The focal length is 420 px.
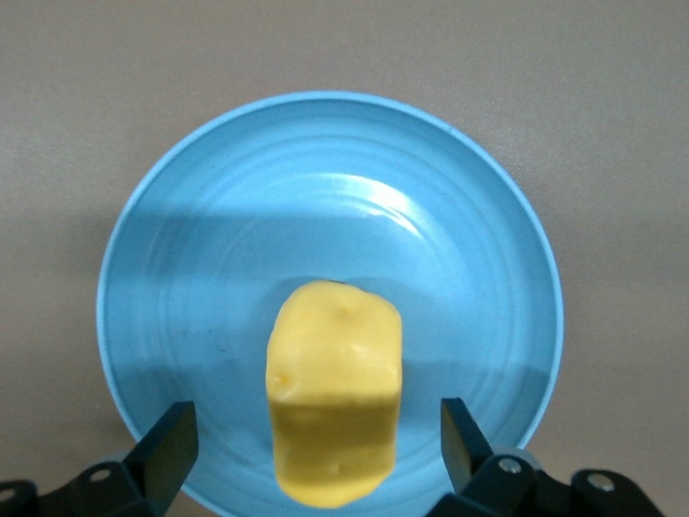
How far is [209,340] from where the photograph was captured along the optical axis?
202mm

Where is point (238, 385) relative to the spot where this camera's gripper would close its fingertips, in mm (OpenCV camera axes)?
(-42, 1, 39)

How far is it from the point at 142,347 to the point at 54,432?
0.080 meters

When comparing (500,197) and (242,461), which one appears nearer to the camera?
(500,197)

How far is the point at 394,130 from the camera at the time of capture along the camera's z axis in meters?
0.175

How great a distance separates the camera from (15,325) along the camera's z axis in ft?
0.689

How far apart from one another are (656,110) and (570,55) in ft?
0.149

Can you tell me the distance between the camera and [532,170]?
189mm

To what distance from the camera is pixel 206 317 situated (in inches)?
7.90

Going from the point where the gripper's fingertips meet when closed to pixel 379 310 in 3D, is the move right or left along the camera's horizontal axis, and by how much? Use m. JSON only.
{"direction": "right", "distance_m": 0.024}

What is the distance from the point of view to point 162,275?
0.193 metres

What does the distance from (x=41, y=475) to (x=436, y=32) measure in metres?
0.298

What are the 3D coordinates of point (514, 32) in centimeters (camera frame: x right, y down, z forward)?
(7.3, -10.0, 18.1)

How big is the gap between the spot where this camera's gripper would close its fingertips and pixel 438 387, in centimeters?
6.4

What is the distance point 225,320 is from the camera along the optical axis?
0.657 feet

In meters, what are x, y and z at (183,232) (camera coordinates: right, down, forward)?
(-0.075, -0.013, 0.191)

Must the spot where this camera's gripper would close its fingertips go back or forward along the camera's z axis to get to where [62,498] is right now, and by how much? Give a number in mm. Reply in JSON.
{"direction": "back", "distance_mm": 63}

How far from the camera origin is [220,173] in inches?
7.27

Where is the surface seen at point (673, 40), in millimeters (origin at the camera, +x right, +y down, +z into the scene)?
(141, -95, 179)

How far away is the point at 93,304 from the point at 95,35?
0.417 ft

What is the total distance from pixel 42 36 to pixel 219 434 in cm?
20.4

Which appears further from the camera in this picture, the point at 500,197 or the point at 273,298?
the point at 273,298

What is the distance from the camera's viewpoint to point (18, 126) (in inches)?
7.72

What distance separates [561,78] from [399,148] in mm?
79

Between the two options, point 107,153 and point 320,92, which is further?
point 107,153
